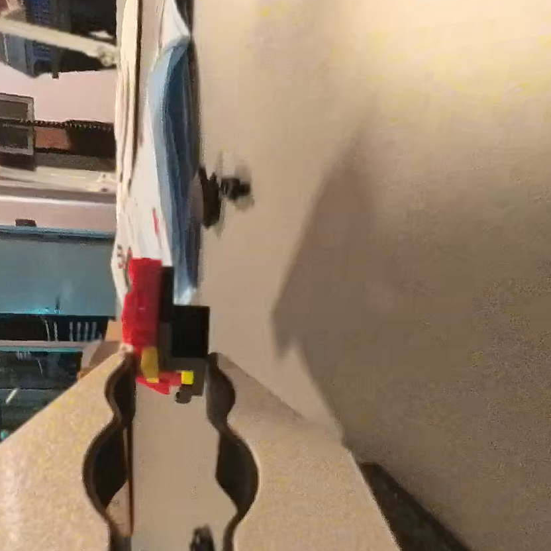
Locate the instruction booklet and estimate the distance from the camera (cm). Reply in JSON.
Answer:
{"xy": [169, 136], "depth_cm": 28.6}

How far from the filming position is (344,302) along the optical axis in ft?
0.388

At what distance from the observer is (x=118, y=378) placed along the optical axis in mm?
113

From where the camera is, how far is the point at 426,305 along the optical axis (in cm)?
9.4

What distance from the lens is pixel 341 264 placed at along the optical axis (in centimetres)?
12.1

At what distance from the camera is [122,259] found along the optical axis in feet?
1.648

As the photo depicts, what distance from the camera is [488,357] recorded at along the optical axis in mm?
80

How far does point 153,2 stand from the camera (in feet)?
1.447
